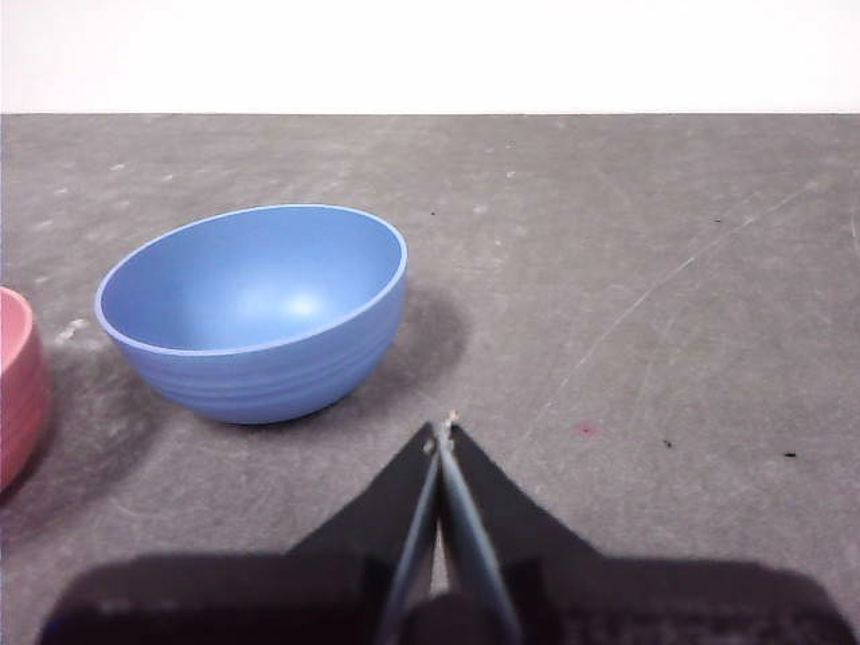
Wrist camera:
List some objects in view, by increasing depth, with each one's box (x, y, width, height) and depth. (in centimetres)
1. pink bowl: [0, 288, 50, 201], 25.2 cm
2. blue bowl: [95, 204, 312, 219], 36.4 cm

